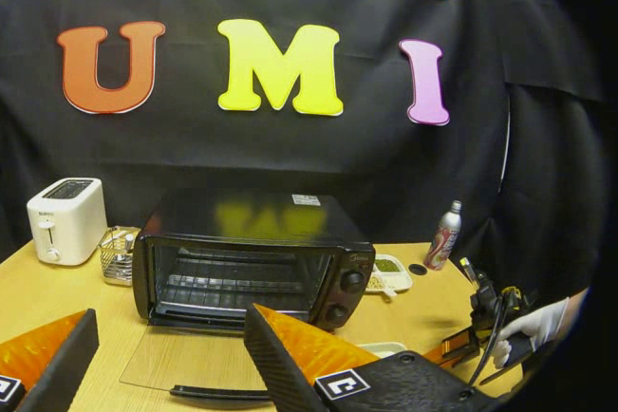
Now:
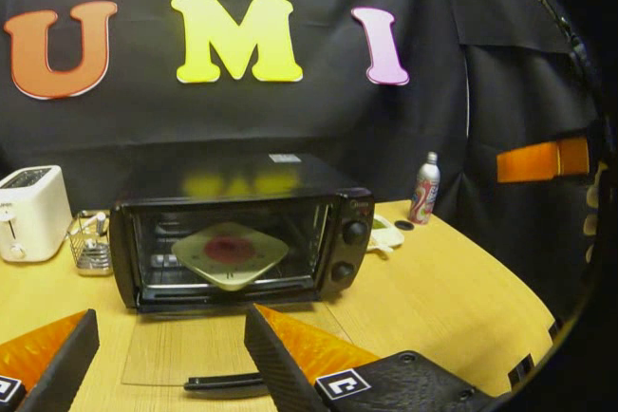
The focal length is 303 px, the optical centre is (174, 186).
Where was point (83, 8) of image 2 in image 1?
[132, 26]
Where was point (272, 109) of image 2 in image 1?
[310, 143]
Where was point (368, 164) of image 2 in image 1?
[398, 204]
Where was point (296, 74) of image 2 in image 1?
[336, 108]
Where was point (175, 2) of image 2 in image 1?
[221, 26]
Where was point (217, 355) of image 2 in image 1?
[215, 368]
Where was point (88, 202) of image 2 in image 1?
[124, 215]
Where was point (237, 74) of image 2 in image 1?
[278, 105]
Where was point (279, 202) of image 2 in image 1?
[286, 248]
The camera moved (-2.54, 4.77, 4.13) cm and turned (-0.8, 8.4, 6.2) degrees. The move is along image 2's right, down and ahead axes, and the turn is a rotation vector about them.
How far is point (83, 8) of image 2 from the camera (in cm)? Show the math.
Match in image 1: (132, 26)
Lens distortion: too large to triangulate
Depth by eye ~ 60.7 cm
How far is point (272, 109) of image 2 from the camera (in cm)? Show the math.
Match in image 1: (310, 143)
Lens distortion: too large to triangulate
Depth by eye ~ 70.4 cm
